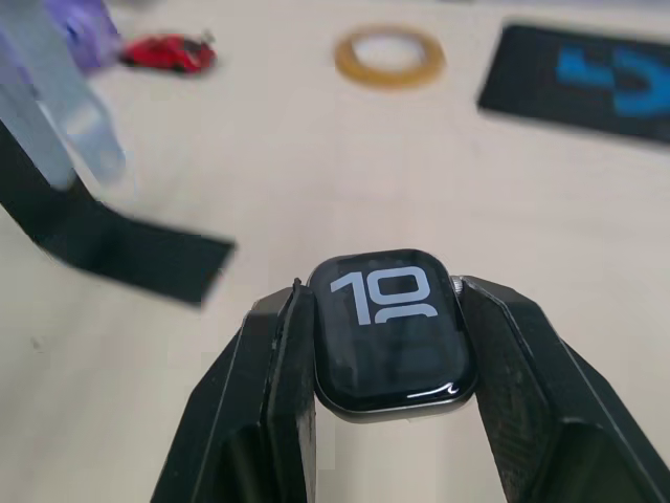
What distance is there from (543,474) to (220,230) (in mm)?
256

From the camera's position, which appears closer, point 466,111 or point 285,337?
point 285,337

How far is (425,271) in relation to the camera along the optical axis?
0.099 metres

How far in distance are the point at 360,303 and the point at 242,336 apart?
0.032 metres

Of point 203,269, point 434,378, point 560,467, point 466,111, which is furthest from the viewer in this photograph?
point 466,111

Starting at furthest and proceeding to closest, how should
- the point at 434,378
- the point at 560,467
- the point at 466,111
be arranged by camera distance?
1. the point at 466,111
2. the point at 434,378
3. the point at 560,467

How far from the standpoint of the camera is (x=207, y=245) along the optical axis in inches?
10.99

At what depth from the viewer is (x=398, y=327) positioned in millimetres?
89

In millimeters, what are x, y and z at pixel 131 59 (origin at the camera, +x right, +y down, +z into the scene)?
(-215, -199, 428)

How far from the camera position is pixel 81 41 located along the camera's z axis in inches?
15.96

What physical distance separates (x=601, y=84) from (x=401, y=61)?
0.195m

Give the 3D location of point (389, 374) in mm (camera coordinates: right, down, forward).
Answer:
(11, 26, 83)

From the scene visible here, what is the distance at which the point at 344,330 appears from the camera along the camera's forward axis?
9.0 centimetres

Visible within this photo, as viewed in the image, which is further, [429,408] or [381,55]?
[381,55]

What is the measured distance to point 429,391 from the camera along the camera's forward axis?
0.081 meters

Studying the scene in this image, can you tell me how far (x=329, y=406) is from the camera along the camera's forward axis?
0.084 meters

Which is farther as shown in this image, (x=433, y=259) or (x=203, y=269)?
(x=203, y=269)

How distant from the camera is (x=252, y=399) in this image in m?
0.059

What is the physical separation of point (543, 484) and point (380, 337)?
3.8cm

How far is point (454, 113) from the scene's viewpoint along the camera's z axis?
1.207 ft

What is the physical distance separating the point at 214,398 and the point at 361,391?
0.105ft

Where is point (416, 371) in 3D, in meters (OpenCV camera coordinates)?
(0.016, 0.025, 0.083)
